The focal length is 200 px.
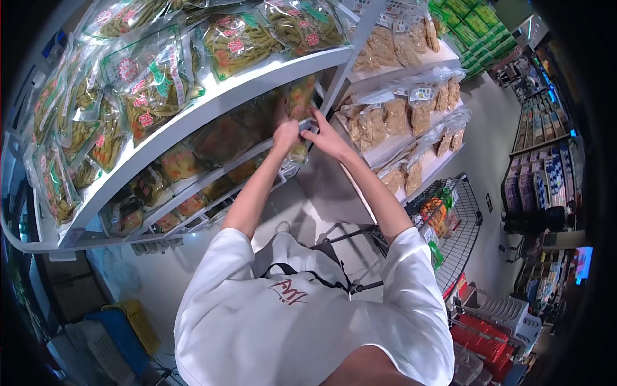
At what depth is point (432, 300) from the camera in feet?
0.72

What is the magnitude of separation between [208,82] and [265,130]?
0.26 m

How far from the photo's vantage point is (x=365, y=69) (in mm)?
410

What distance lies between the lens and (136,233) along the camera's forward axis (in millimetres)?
451

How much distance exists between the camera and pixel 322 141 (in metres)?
0.41

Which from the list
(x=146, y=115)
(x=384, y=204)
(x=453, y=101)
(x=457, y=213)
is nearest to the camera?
(x=146, y=115)

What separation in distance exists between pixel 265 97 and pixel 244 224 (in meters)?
0.32

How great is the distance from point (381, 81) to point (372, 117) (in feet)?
0.47

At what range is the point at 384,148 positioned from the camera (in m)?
0.56

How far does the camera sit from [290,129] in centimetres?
41.9

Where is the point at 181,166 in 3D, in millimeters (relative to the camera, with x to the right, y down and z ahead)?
(-315, -83, 467)

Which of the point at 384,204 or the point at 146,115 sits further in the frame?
the point at 384,204

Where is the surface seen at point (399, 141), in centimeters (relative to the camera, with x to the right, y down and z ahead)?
(33.7, -18.4, 57.5)

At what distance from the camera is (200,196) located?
73.9 cm

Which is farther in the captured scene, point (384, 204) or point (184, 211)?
point (184, 211)

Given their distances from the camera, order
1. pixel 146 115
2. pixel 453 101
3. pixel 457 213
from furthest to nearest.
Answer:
1. pixel 457 213
2. pixel 453 101
3. pixel 146 115

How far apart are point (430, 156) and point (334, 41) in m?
0.76

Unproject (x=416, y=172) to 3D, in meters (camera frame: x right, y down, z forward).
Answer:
(0.471, -0.096, 0.674)

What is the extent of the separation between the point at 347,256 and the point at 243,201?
1.35m

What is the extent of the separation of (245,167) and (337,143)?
46.5cm

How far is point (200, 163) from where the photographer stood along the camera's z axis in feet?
1.65

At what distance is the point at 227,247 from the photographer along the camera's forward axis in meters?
0.31
